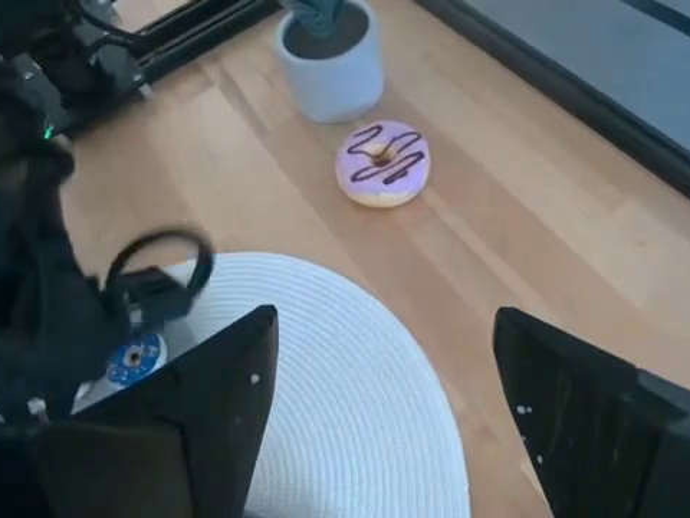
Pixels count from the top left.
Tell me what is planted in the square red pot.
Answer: The pot is round and white.
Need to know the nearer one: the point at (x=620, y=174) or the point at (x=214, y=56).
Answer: The point at (x=620, y=174).
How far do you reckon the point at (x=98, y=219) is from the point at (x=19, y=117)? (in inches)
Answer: 10.4 inches.
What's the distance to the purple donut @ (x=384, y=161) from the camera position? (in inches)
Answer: 15.7 inches.
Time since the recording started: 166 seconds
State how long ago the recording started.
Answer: The recording started 166 seconds ago.
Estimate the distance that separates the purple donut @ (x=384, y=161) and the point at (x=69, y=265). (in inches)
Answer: 9.9 inches.
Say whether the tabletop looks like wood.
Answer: Yes, the tabletop looks like wood.
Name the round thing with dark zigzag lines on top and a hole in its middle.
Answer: A donut
